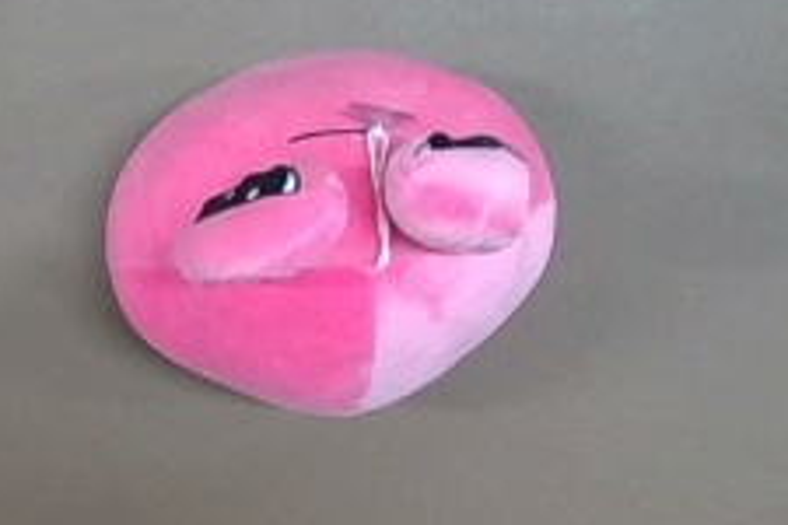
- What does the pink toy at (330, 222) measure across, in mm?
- The span of the pink toy at (330, 222) from edge to edge is 181 millimetres.
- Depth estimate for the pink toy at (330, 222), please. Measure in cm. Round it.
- Measured from the camera, the pink toy at (330, 222) is 47 centimetres away.
